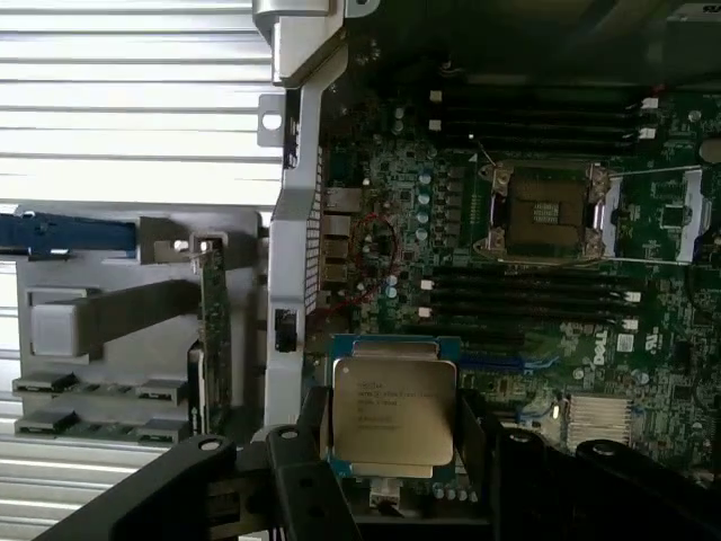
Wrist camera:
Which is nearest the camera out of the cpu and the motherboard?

cpu

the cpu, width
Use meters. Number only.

0.038

